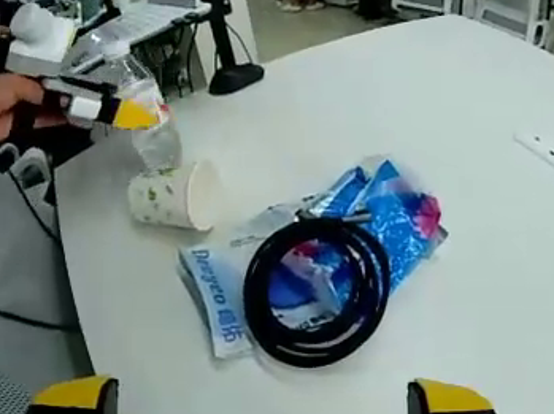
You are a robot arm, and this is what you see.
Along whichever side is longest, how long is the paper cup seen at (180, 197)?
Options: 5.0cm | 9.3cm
9.3cm
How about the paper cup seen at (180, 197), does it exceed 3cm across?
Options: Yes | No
Yes
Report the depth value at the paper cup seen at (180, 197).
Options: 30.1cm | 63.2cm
30.1cm
